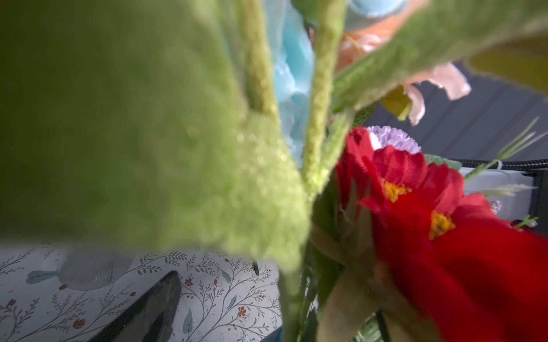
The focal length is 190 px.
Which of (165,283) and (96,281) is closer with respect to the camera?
(165,283)

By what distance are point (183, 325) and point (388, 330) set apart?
1.069ft

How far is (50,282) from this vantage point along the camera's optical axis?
10.25 inches

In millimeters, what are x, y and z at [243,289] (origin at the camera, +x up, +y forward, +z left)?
(-219, 379, 61)

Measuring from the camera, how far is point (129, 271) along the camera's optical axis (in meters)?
0.312

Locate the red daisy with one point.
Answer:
(429, 231)

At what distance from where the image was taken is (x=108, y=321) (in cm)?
25.8

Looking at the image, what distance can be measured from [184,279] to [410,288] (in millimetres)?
371

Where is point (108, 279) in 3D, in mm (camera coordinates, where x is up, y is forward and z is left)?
(-153, 290, 251)

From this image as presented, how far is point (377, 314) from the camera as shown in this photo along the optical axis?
82 mm

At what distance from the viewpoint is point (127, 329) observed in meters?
0.063

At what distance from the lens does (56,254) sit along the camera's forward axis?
287mm

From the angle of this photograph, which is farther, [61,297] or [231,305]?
[231,305]

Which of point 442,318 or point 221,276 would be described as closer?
point 442,318

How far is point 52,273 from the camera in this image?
0.882 feet

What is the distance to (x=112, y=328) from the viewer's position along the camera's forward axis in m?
0.063

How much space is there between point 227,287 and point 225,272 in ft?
0.089

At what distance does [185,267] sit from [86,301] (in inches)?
5.20
